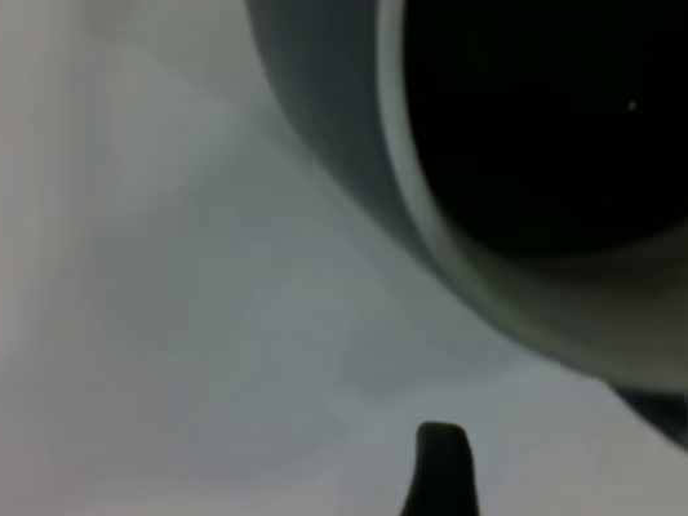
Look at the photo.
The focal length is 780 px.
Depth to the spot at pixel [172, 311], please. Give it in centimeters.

approx. 18.7 cm

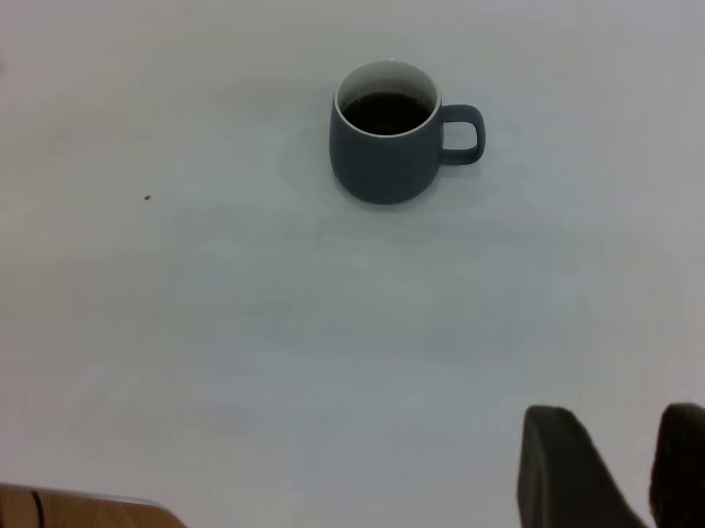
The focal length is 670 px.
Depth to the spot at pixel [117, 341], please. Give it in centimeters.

approx. 50.7 cm

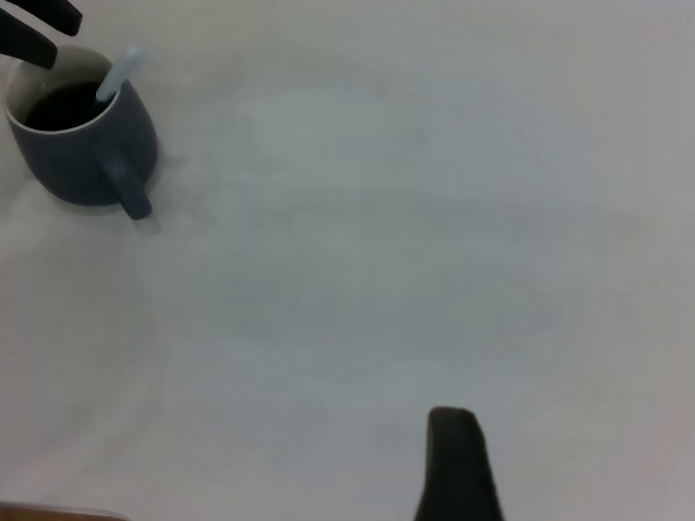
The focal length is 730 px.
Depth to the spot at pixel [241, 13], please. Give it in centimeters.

approx. 65.3 cm

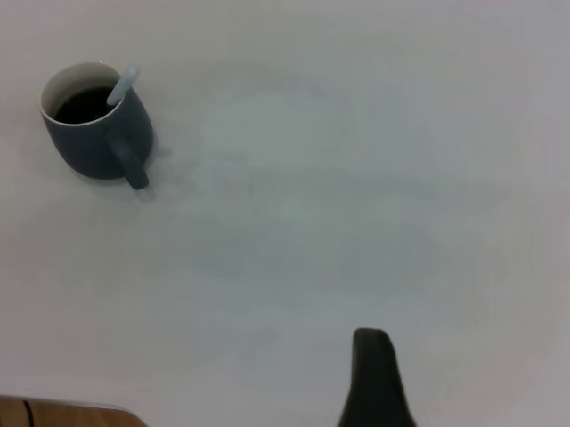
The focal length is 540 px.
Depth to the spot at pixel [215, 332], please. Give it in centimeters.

approx. 47.9 cm

